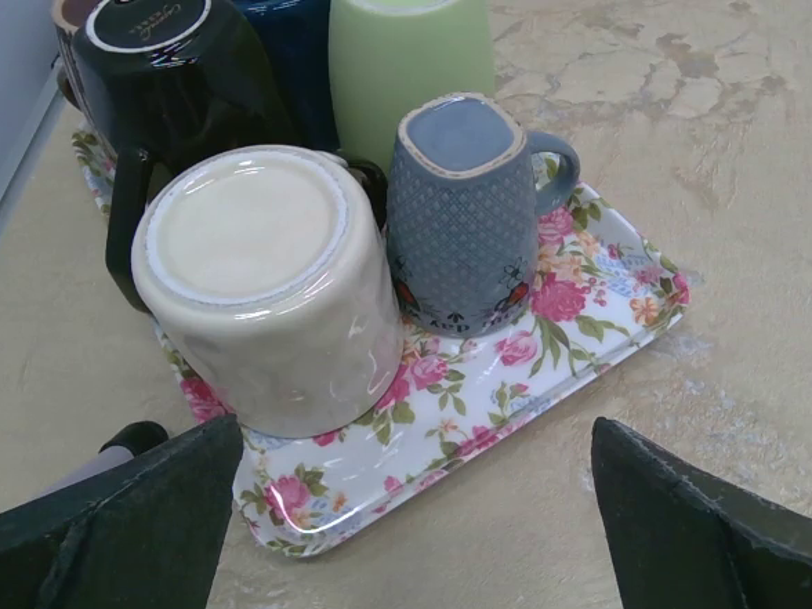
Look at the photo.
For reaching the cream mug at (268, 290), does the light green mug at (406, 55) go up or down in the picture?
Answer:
Down
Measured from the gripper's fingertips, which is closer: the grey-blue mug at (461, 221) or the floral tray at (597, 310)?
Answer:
The grey-blue mug
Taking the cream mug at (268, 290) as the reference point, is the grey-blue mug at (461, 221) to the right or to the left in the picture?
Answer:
Right
